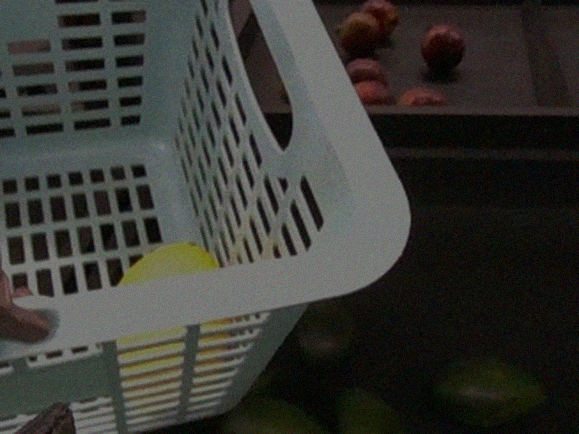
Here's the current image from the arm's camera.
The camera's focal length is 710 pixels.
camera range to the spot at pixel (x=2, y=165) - 45.9 centimeters
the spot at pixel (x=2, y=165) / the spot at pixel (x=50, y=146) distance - 3.2 centimeters
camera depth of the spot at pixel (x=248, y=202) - 34.6 centimeters
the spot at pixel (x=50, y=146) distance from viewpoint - 46.7 centimeters
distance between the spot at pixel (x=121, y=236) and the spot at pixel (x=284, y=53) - 18.5 centimeters
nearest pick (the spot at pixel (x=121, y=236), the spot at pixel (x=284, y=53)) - The spot at pixel (x=284, y=53)
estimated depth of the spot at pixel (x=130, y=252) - 42.1 centimeters
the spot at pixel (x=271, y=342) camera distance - 30.3 centimeters
